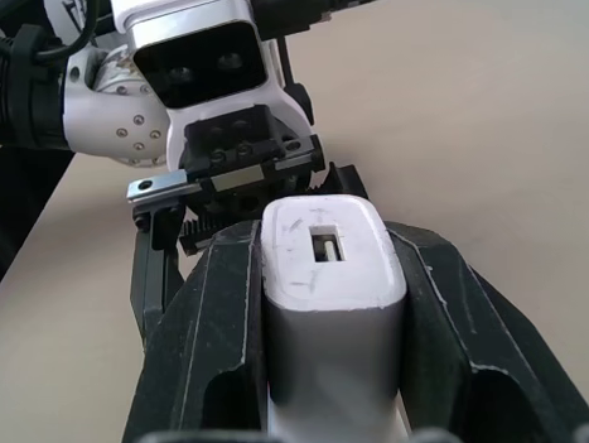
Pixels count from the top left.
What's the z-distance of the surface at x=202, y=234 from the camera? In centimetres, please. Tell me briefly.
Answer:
About 19.0cm from the camera.
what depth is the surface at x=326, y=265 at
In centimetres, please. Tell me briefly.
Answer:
7.9cm from the camera.
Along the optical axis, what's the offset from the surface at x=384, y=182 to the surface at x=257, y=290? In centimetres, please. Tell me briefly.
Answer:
Approximately -21.4cm.
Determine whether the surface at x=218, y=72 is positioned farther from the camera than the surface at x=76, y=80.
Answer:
No.
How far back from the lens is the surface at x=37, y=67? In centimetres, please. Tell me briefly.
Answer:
23.8cm.
